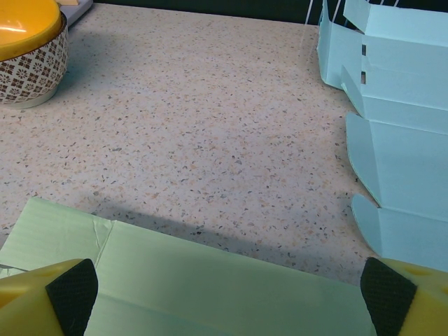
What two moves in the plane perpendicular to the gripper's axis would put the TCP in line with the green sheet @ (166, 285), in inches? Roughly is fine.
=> You'd move 1 in left and 2 in down.
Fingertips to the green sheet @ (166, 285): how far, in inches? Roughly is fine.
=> About 3 in straight-line.
